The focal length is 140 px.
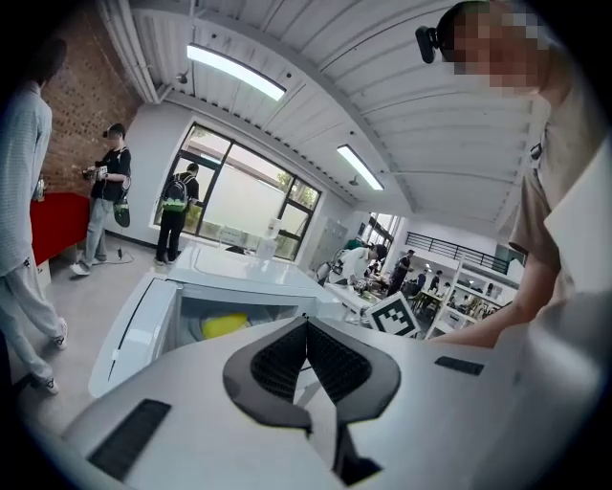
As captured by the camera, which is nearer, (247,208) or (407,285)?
(247,208)

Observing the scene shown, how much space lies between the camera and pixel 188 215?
2.407 m

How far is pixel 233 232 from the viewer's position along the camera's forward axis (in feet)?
8.517

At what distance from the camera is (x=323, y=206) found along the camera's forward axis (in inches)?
150.55

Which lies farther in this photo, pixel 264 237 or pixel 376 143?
pixel 264 237

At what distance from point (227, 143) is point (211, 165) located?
0.572m

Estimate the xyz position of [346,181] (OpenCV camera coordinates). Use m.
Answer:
(1.062, -1.659, 3.400)

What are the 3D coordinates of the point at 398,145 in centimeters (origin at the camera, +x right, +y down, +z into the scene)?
(133.0, -143.7, 160.1)

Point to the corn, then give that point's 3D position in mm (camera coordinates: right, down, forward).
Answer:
[227, 325], at (-224, 229, 360)

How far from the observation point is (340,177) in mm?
3318

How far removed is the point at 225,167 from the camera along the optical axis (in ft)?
8.433

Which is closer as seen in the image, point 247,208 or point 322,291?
point 322,291

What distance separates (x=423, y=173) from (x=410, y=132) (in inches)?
28.17

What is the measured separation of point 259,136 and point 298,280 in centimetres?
314.5

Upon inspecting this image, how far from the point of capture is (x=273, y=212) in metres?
3.437

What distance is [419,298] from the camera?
10.869 feet

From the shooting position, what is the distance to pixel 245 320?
0.426 m

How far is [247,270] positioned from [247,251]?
2.553 meters
